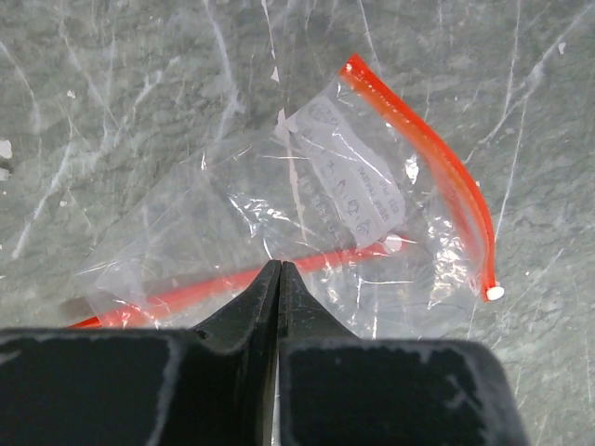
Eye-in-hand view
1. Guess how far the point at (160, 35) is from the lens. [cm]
24 centimetres
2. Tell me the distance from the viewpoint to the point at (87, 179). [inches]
9 inches
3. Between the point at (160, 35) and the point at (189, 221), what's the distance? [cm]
12 centimetres
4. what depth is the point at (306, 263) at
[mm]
286 millimetres
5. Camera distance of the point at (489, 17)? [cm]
29 centimetres
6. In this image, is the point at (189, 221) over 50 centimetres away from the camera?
no
